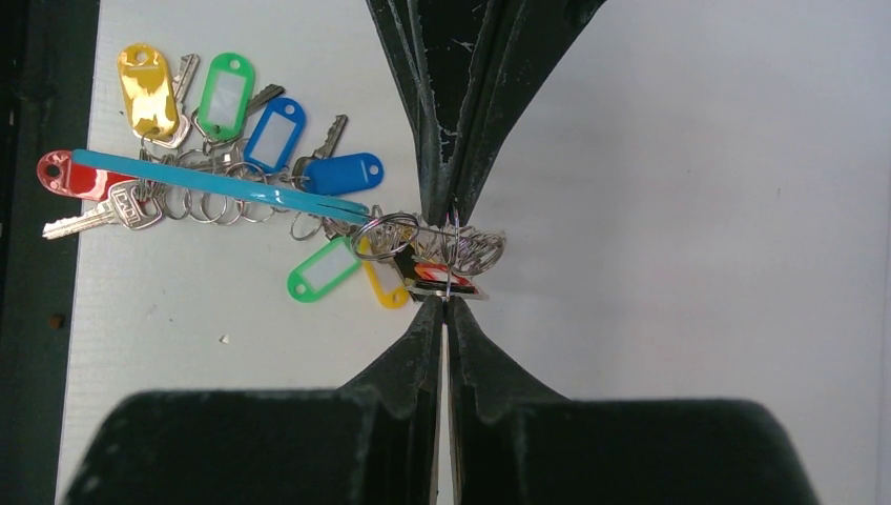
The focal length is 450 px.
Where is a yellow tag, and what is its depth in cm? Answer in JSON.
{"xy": [143, 73], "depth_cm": 23.4}
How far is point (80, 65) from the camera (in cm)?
23.1
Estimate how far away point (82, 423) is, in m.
0.225
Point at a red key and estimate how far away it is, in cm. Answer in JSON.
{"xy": [79, 181], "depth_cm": 22.1}
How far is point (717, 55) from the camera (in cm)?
39.1
